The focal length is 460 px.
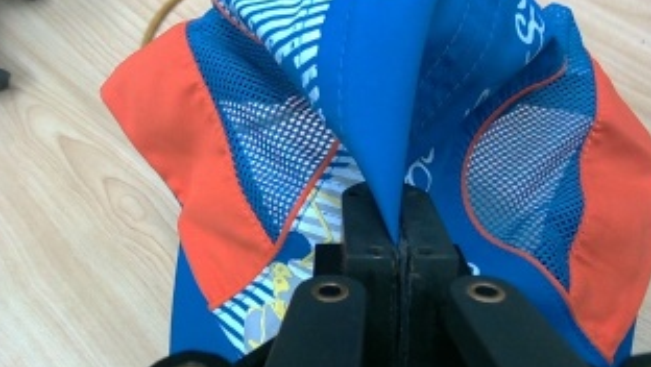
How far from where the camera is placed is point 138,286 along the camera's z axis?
0.282m

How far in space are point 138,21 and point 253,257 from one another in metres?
0.306

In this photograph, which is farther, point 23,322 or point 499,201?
point 23,322

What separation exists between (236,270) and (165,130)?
5.8 cm

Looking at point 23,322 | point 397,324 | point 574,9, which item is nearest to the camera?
point 397,324

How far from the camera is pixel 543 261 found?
0.443 ft

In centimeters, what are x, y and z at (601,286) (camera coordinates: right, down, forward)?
(8.6, 3.2, 13.6)

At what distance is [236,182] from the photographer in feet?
0.497

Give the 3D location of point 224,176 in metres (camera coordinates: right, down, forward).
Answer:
(-0.034, -0.002, 0.154)

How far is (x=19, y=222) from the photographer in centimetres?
31.3

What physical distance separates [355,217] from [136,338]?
0.736ft

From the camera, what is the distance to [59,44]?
376 millimetres

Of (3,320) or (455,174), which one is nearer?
(455,174)

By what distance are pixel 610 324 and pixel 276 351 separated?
125 mm

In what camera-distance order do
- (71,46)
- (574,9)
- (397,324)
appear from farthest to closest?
(71,46)
(574,9)
(397,324)

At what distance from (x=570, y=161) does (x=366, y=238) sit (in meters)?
0.091

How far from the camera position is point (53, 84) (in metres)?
0.359

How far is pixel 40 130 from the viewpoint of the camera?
13.48 inches

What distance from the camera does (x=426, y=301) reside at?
8.0 cm

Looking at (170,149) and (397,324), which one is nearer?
(397,324)

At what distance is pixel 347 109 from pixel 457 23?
0.043 meters

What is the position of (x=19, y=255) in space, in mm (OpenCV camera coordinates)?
(-200, 47, 302)

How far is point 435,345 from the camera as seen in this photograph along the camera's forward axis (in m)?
0.081
